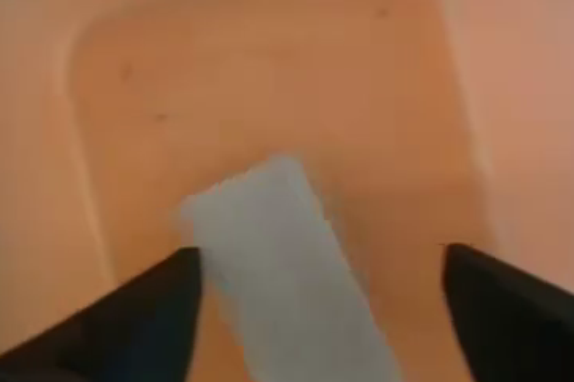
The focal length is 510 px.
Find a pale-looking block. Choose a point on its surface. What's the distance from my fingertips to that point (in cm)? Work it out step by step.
Where the fingertips would meet: at (321, 270), depth ≈ 11.0 cm
Pale-looking block: at (293, 293), depth ≈ 12.6 cm
Ahead = object depth - fingertip depth = 12.6 - 11.0 = 1.6 cm
Right of the fingertips ≈ -0.5 cm
Down from the fingertips ≈ 0.8 cm
Total distance = sqrt(ahead^2 + right^2 + down^2) = sqrt(1.6^2 + (-0.5)^2 + 0.8^2) = 1.9 cm
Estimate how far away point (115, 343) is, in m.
0.066
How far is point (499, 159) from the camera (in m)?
0.145
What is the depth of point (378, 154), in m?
0.145
